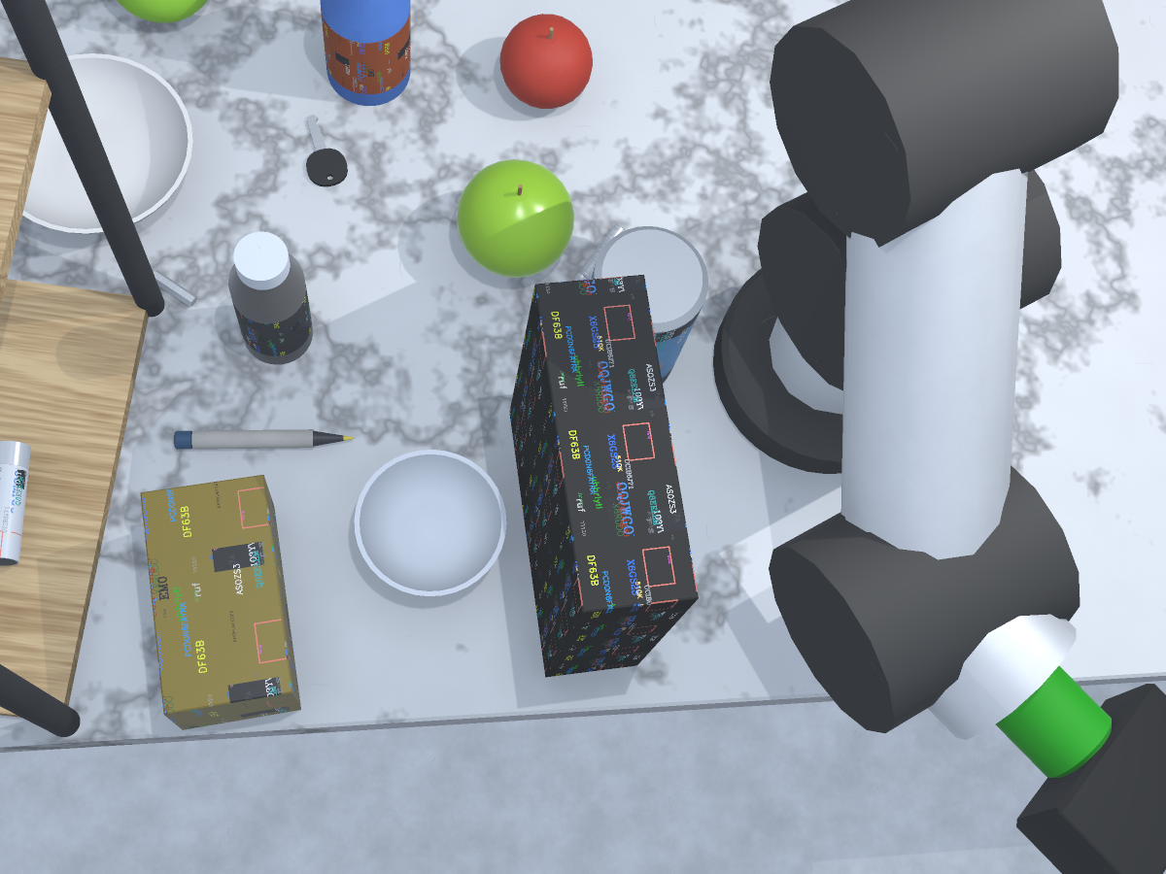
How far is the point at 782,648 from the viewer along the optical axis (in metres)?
0.910

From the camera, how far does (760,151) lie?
1.015m

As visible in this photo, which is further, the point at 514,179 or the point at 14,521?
the point at 514,179

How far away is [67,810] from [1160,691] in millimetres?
1332

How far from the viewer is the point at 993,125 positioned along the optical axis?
2.152ft

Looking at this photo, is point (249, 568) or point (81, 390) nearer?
point (249, 568)

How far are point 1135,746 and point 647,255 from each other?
1.212ft

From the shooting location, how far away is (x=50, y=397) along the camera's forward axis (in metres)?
0.896

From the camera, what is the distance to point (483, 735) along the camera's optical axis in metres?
1.794

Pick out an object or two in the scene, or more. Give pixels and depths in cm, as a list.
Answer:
- key (324, 159): 97.3 cm

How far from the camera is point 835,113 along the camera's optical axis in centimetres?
67.8

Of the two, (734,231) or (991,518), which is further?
(734,231)

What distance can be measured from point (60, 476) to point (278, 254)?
195 millimetres

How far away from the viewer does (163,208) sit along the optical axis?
3.129 ft

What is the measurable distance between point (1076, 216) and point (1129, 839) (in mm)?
462

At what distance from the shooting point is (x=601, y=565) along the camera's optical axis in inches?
27.76

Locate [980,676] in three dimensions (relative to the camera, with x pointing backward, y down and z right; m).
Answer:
(-0.741, 0.120, 0.199)

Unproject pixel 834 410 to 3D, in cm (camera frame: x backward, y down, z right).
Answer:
(-92.0, -1.7, 15.6)
